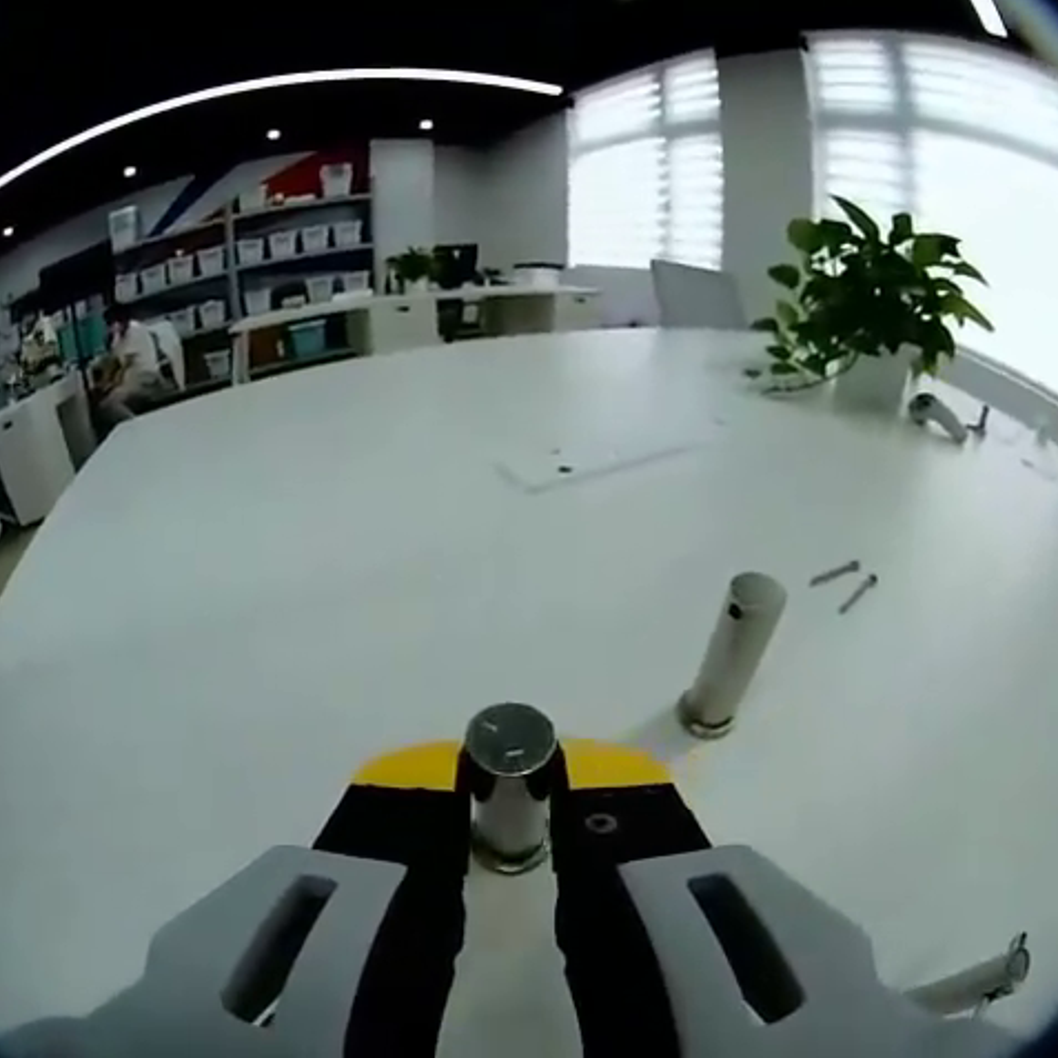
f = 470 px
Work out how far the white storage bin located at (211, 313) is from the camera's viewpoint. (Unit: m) 3.639
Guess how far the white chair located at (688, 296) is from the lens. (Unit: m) 1.157
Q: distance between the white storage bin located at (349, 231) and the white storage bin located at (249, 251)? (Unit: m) 1.031
